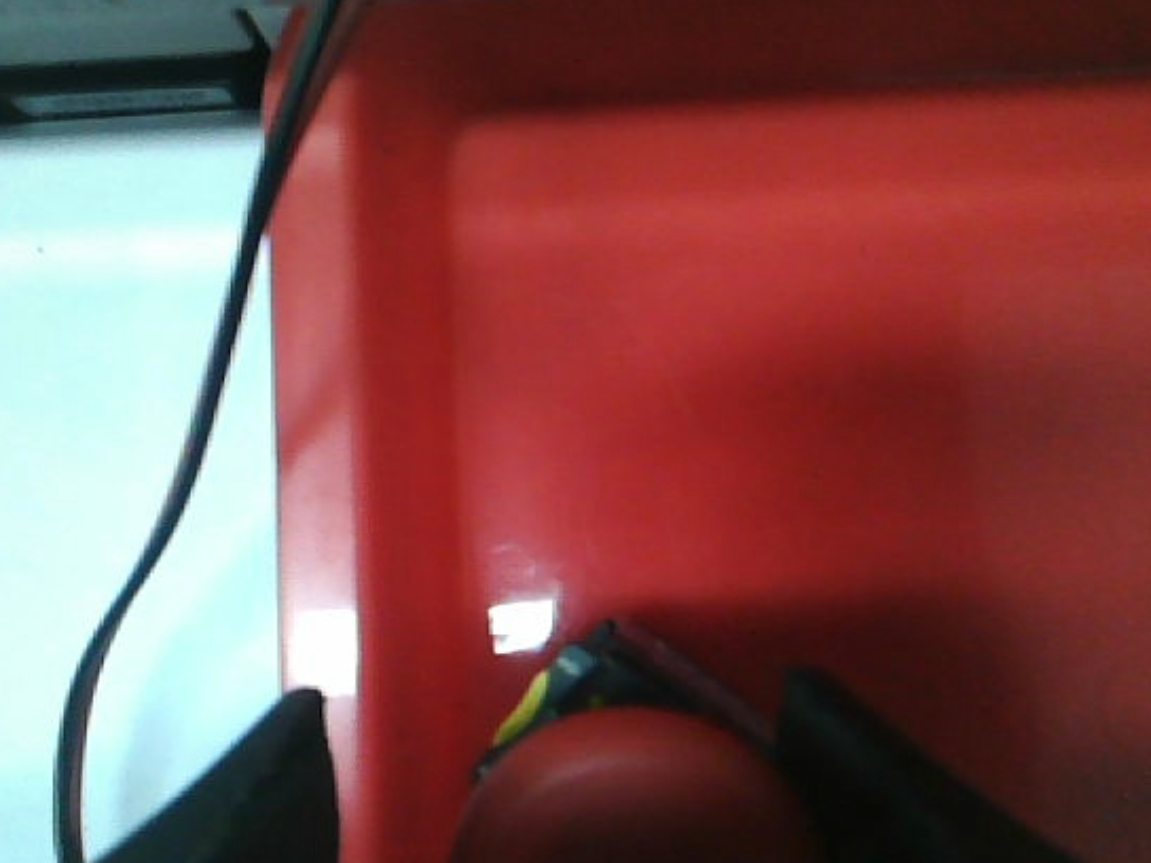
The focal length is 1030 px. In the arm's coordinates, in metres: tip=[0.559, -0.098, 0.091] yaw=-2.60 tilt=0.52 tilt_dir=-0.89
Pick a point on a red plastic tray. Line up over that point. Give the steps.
Red plastic tray: pixel (756, 331)
Where the gripper would land: (564, 758)
Error right in the image ≈ 0.032 m
Error up in the image ≈ 0.067 m
Image right, in the arm's axes = (cos(yaw), sin(yaw)) = (cos(-2.60), sin(-2.60)) = (-0.857, -0.516)
Image up, in the arm's axes = (-sin(yaw), cos(yaw)) = (0.516, -0.857)
Move = error right · image right + error up · image up = 0.032 · (-0.857, -0.516) + 0.067 · (0.516, -0.857) = (0.007, -0.074) m
Goal = tip + move = (0.559, -0.098) + (0.007, -0.074) = (0.566, -0.172) m
Length of the move = √(0.007² + (-0.074)²) = 0.074 m
Lined up already (within 0.02 m)? 0.074 ≥ 0.02, so no
